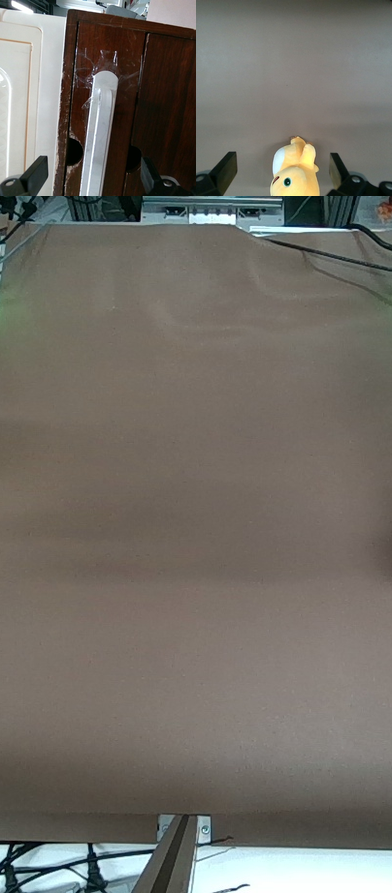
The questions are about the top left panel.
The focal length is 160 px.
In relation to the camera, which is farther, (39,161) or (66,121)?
(66,121)

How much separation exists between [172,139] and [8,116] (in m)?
0.22

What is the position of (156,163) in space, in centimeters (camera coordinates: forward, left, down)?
(21.1, -8.0, 9.0)

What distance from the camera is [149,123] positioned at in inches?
7.93

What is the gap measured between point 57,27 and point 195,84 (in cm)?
18.4

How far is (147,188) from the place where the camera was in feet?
0.39

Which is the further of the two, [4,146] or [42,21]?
[4,146]

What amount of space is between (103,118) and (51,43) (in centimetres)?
11.0

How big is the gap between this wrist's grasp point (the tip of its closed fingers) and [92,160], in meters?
0.02

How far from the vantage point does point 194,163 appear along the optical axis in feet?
0.70

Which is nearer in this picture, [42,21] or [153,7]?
[42,21]

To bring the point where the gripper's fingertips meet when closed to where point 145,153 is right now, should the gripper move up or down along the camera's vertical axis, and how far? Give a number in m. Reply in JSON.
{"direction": "down", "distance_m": 0.019}

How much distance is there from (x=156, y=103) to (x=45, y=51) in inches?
5.99

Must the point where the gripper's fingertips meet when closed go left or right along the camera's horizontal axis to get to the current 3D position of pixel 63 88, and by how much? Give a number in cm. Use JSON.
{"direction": "left", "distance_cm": 3.7}

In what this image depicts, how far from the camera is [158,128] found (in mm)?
203

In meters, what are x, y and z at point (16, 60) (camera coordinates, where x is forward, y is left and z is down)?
(0.196, 0.099, -0.045)

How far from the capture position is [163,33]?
0.614ft

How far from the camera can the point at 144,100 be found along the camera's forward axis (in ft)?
0.64

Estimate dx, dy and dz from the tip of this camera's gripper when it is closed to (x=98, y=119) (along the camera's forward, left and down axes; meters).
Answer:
(0.002, -0.005, -0.032)

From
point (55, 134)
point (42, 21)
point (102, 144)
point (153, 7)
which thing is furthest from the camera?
point (153, 7)

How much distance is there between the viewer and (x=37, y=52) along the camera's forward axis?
0.20 metres

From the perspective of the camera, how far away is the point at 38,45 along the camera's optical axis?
19.4cm

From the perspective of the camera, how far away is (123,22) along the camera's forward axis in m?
0.18

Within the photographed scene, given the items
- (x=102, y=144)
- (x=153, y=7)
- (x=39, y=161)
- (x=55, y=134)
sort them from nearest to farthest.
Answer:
(x=39, y=161) → (x=102, y=144) → (x=55, y=134) → (x=153, y=7)

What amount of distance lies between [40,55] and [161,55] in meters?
0.15

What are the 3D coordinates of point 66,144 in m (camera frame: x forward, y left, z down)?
(0.207, 0.041, 0.061)

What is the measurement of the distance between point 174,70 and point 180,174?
0.15 metres
